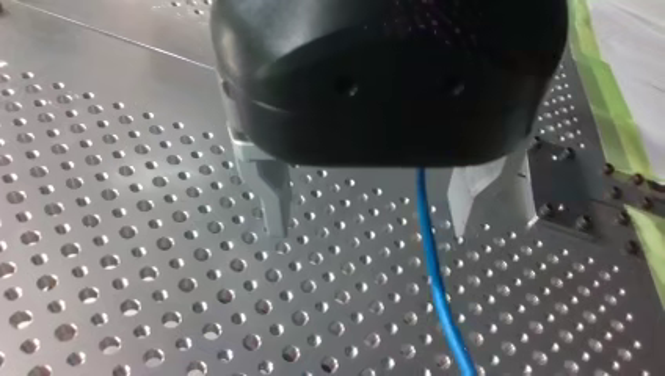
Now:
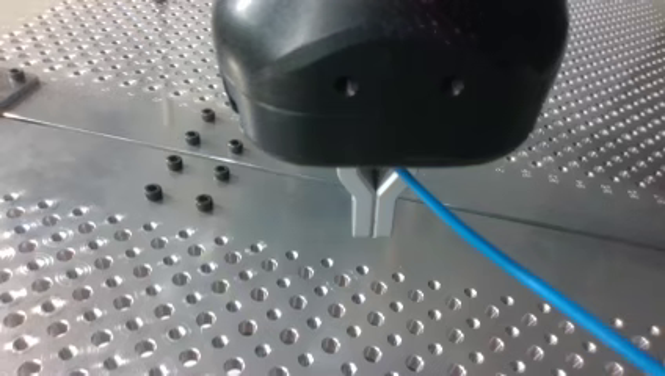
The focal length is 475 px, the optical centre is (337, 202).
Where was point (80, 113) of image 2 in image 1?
out of view
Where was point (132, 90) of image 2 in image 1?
out of view
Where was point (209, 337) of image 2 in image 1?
out of view
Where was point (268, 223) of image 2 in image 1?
[19, 50]
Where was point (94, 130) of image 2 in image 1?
out of view
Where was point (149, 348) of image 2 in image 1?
out of view
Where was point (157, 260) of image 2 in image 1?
out of view
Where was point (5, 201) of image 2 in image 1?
out of view
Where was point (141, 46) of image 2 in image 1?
out of view
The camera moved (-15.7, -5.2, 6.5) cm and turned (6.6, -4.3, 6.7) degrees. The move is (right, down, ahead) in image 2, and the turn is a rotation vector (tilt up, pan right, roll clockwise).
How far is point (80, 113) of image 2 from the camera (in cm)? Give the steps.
Same point in image 1: out of view, so can't triangulate
Estimated depth ~ 33.4 cm
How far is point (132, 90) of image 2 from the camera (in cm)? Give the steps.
Same point in image 1: out of view, so can't triangulate
Estimated depth ~ 36.4 cm
